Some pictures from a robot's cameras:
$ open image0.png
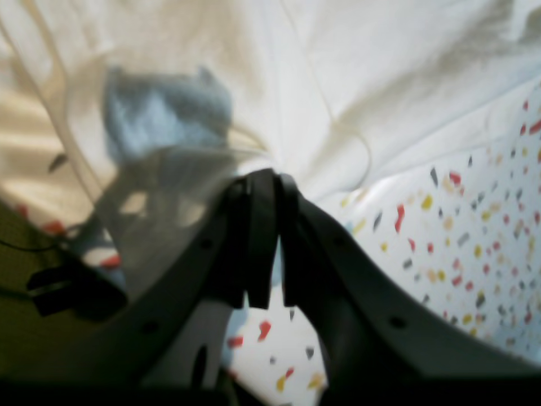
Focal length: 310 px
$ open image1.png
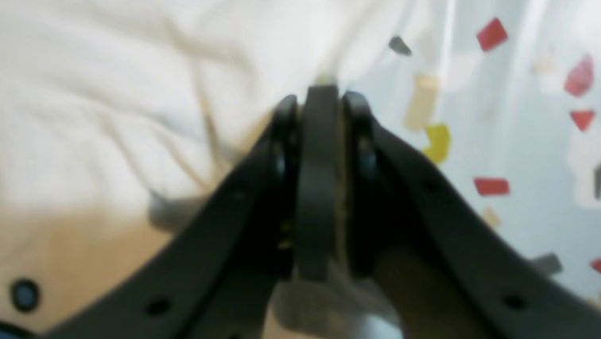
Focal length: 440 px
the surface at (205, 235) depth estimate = 73 mm
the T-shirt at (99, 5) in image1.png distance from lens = 137 mm
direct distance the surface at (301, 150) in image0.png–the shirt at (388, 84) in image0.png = 66 mm
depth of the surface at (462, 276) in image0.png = 280 mm
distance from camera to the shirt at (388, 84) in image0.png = 170 mm
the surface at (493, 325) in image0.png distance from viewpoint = 335 mm
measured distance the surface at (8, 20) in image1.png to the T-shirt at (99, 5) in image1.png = 30 mm
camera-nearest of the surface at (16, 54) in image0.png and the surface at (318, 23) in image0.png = the surface at (16, 54) in image0.png
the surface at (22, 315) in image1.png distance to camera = 152 mm
